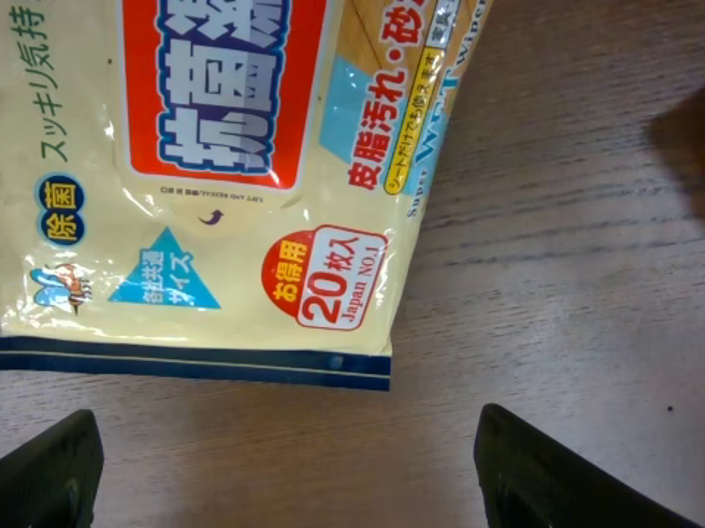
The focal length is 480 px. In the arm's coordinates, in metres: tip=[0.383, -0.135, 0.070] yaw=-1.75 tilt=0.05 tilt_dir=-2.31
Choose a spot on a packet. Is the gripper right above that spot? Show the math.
Packet: pixel (204, 132)
Where the gripper would land: (281, 287)
Offset right in the picture ≈ -0.018 m
Offset up in the picture ≈ 0.049 m
Picture right, in the arm's axes = (cos(yaw), sin(yaw)) = (cos(-1.75), sin(-1.75)) = (-0.178, -0.984)
Picture up, in the arm's axes = (-sin(yaw), cos(yaw)) = (0.984, -0.178)
Move = offset right × picture right + offset up × picture up = -0.018 × (-0.178, -0.984) + 0.049 × (0.984, -0.178) = (0.051, 0.009) m
Goal = tip + move = (0.383, -0.135) + (0.051, 0.009) = (0.434, -0.126) m
Length of the move = √(0.051² + 0.009²) = 0.052 m
Lined up (within 0.02 m)? 0.052 ≥ 0.02, so no
